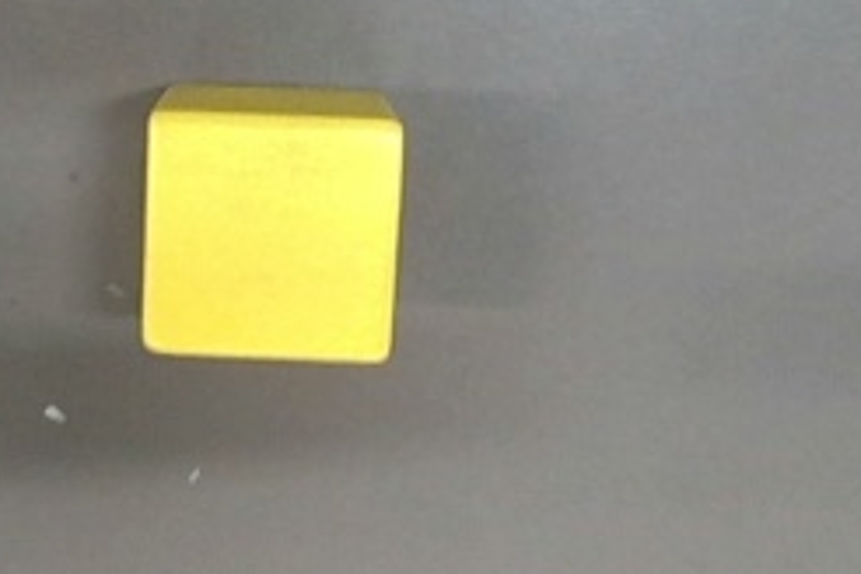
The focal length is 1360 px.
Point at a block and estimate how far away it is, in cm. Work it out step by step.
Pixel: (274, 225)
Edge pixels: (149, 219), (397, 228)
Span in the image = √((397 - 149)² + (228 - 219)²) = 248 px
Physical span ≈ 4.9 cm
Distance from the camera = focal length · physical span / span in the image = 1360 · 4.9 / 248 = 26.9 cm
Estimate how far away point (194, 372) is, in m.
0.32
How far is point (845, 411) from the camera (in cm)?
32.1
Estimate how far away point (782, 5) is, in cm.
30.7
